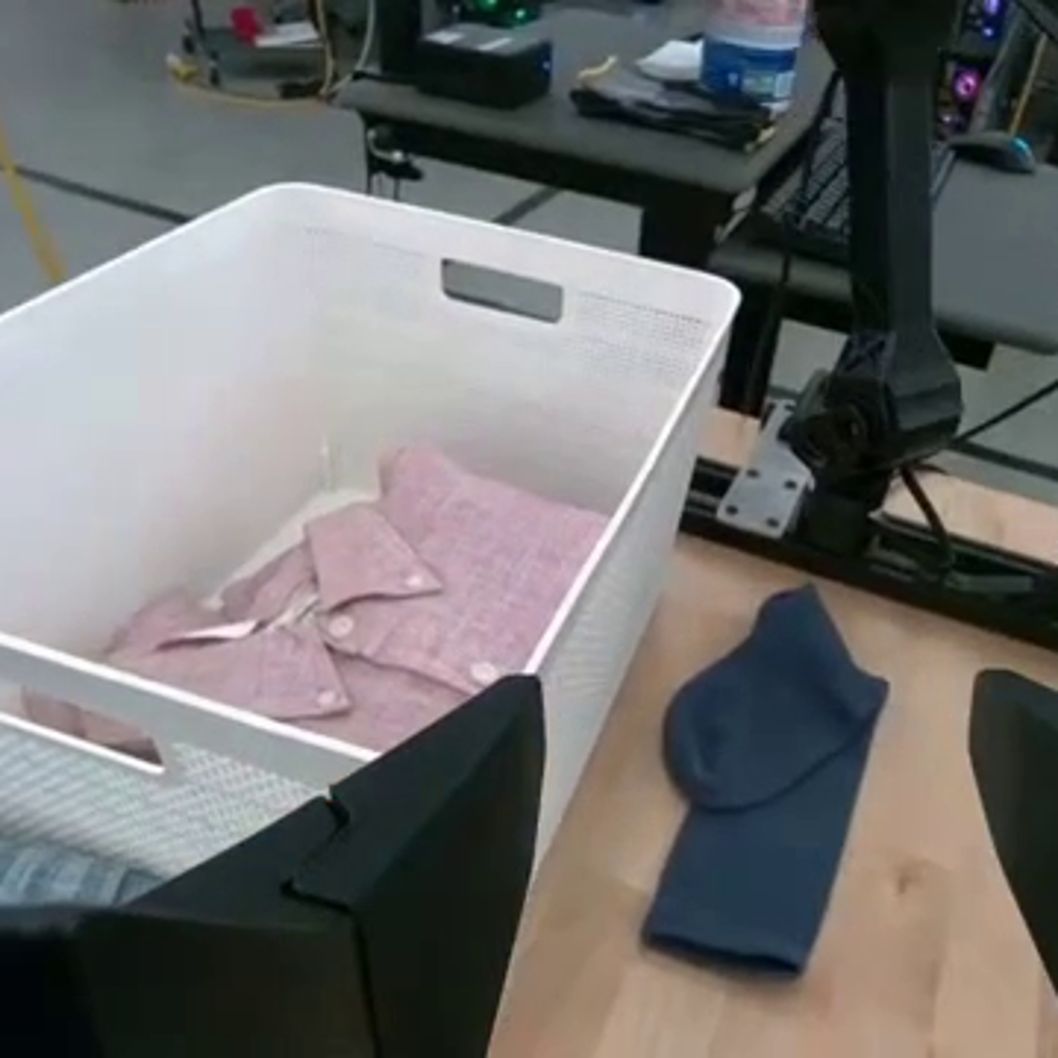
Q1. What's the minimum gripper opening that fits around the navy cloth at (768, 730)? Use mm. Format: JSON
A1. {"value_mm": 110}

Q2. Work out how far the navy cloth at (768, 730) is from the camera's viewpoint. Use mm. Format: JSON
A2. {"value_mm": 555}

